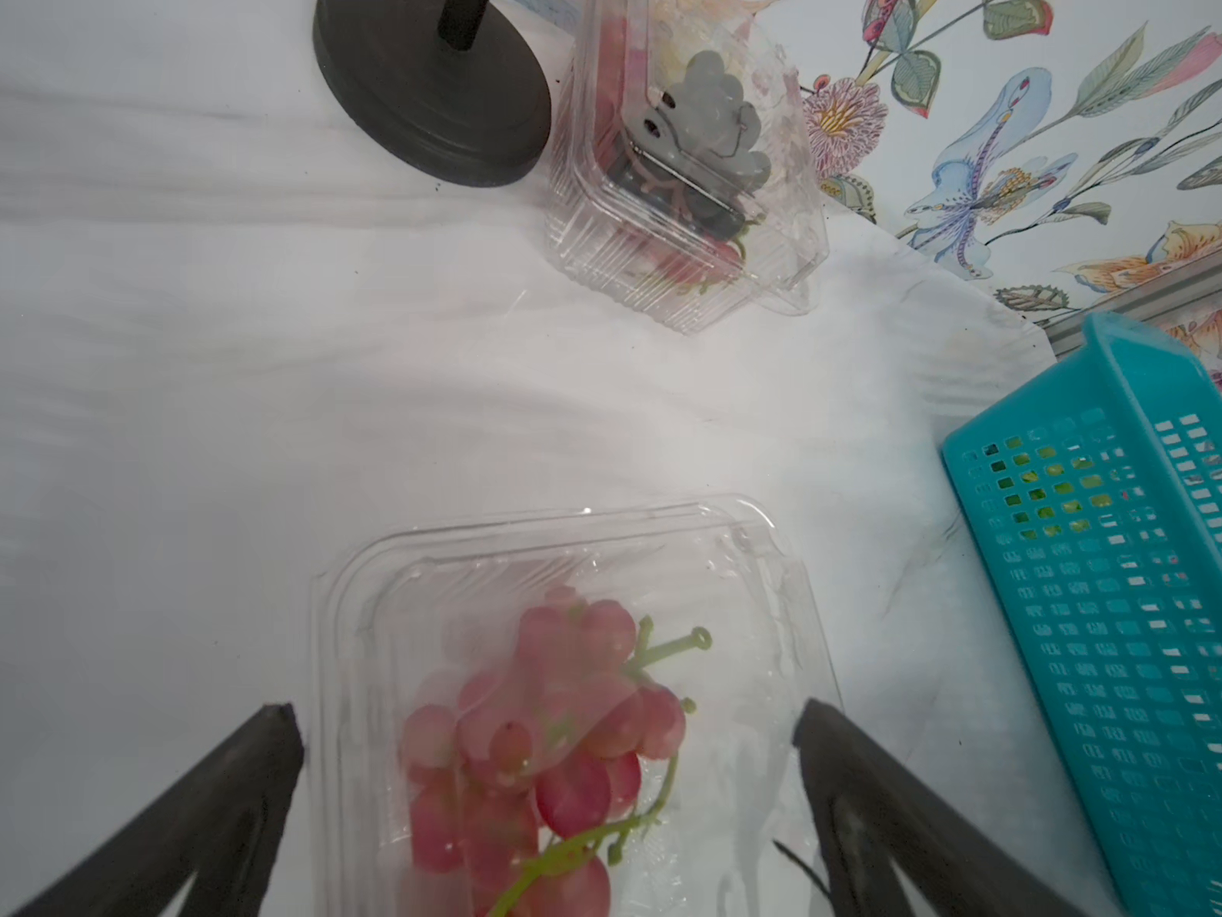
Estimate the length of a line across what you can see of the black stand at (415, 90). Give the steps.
Actual size ≈ 10.4 cm
Endpoints: (331, 90), (547, 90)
Apparent size = 547 - 331 = 216 px
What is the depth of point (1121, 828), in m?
0.286
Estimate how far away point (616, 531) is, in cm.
21.2
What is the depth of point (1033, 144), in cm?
40.6
